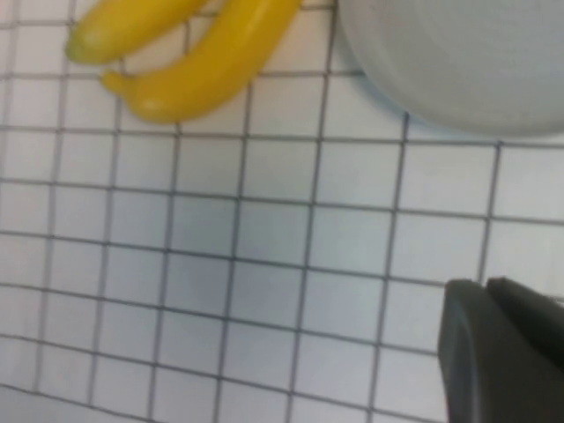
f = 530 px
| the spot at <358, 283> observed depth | 30.7 cm. |
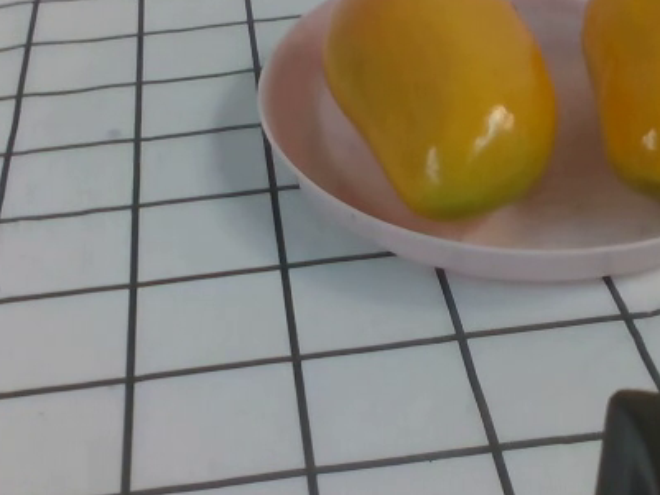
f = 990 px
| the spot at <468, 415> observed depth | 26.5 cm. |
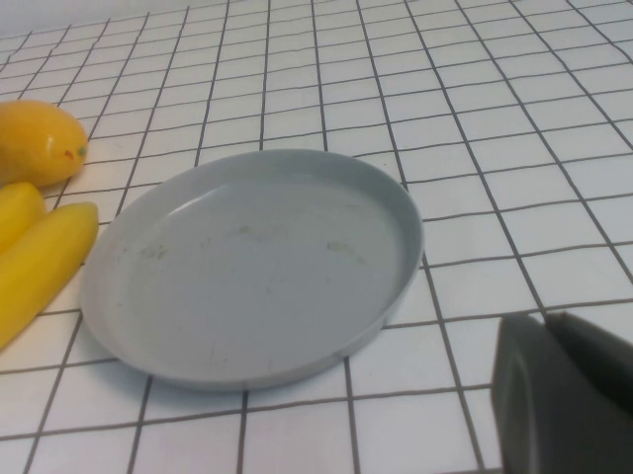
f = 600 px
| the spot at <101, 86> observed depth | 59.1 cm. |
